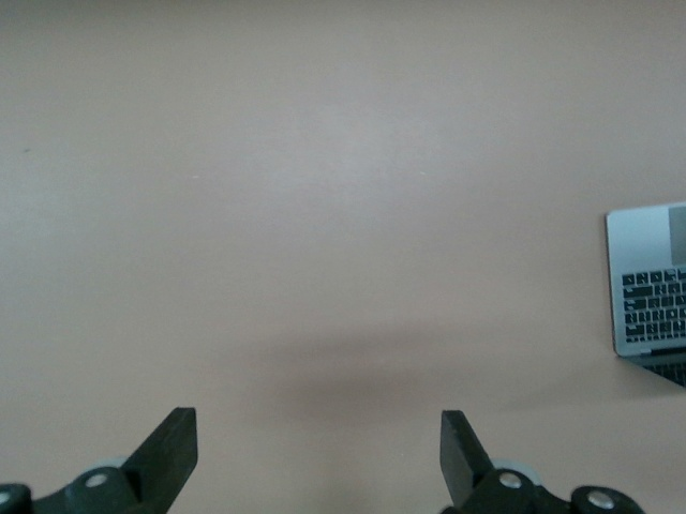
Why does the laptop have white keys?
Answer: The laptop's keys are actually black, not white.
camera to point (343, 182) distance pls
Give it in mm. A rough figure will do. Reply in plain English.
Answer: Close to 593 millimeters.
How far does point (650, 80) lie from the point of view of this shot? Give it in mm. A rough figure will do. Reply in plain English.
Answer: It's roughly 567 millimeters from the lens.
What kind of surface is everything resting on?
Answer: A smooth, plain beige surface
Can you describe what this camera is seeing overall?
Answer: The view shows a mostly empty, plain beige surface with soft shadows on it. Part of a silver laptop with black keys enters from the right edge. Two black gripper fingers reach in from the bottom of the picture.
From the camera, how far is the laptop seen at (653, 290)? Give it in mm. A rough figure will do. Reply in plain English.
Answer: Roughly 584 millimeters from the viewpoint.
